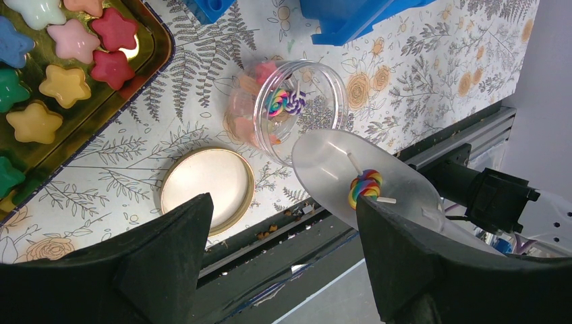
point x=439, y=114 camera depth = 45.9 centimetres
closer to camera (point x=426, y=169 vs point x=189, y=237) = point x=189, y=237
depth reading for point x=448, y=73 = 43.6 centimetres
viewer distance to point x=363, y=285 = 49.6 centimetres
